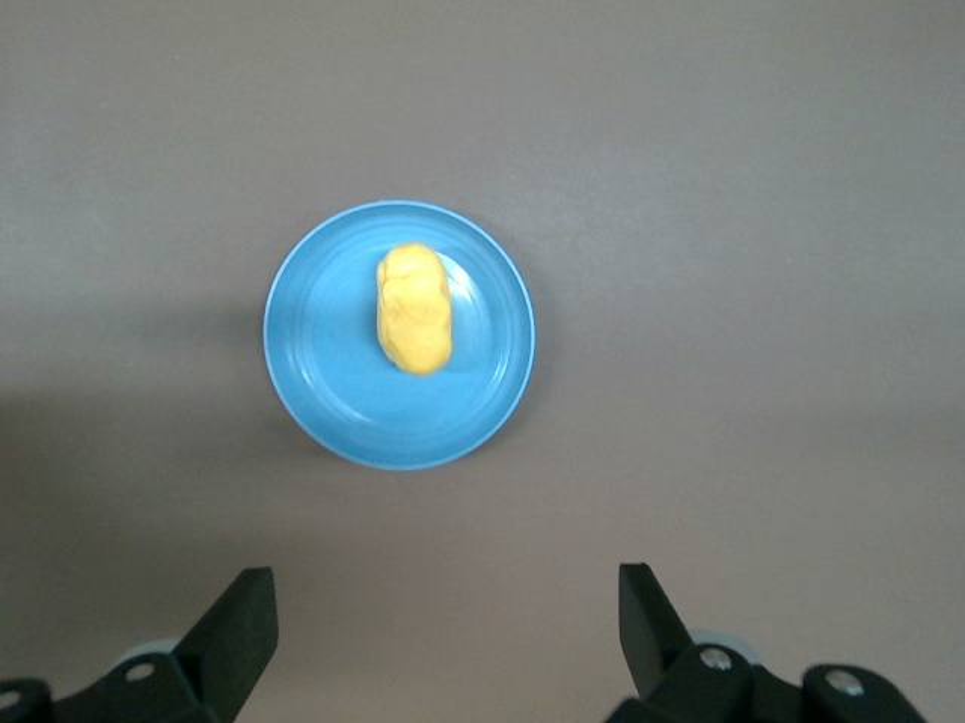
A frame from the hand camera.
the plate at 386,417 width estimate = 19.8 cm.
